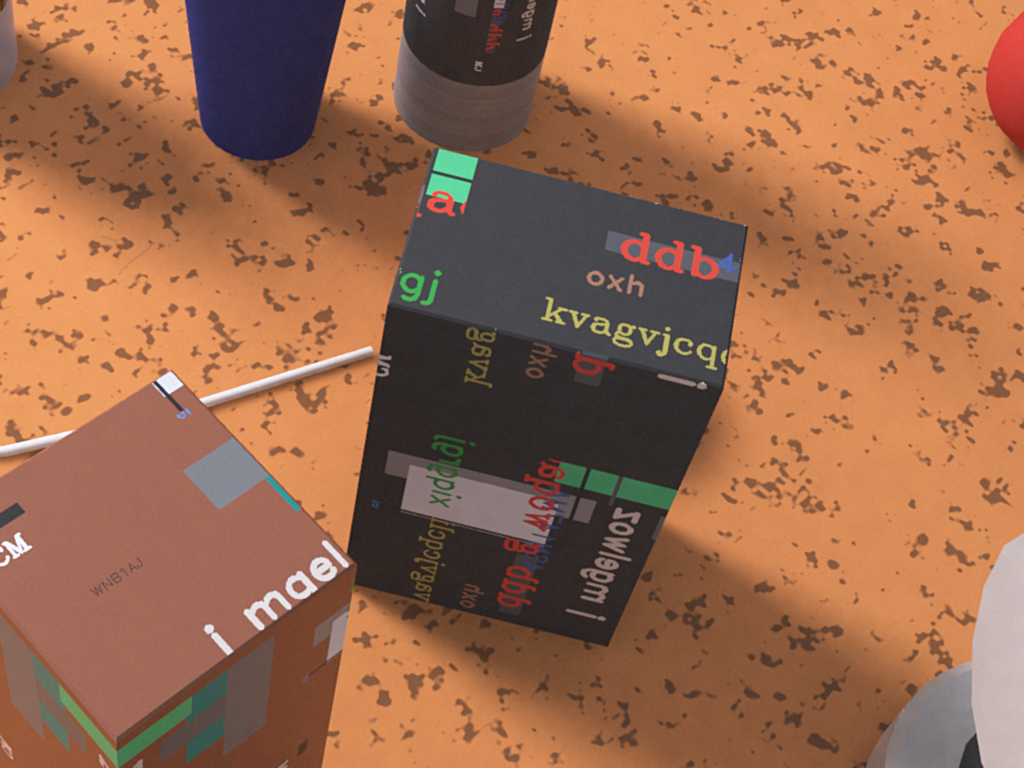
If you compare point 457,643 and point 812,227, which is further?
point 812,227

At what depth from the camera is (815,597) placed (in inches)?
26.27

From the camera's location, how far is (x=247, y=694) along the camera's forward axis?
43.6cm

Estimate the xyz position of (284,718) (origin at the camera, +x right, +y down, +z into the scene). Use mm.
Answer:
(-59, 87, 471)

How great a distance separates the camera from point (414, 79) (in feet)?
2.44

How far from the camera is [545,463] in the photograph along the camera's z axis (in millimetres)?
554

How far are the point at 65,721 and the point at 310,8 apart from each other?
329 mm

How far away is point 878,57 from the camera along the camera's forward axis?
833 millimetres

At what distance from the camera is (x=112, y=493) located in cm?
42.8

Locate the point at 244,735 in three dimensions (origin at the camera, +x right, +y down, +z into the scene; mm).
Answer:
(-67, 89, 457)

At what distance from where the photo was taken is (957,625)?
67.0 cm

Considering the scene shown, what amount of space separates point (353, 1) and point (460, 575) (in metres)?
0.30

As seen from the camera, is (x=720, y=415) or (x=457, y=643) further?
(x=720, y=415)

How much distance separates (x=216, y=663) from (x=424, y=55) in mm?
375

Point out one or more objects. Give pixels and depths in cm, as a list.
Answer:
- box (539, 394): 52.5 cm

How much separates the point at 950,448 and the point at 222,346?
11.30 inches

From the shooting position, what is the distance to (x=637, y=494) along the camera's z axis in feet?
1.83

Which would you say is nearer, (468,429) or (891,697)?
(468,429)
